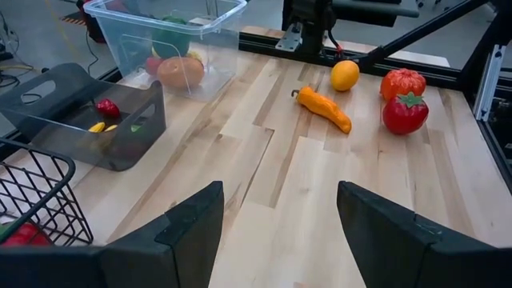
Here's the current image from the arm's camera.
(1) Sideways, where's the tomato located at [406, 109] compared to the fingertips, in metres?
Solution: 0.232 metres right to line up with the tomato located at [406, 109].
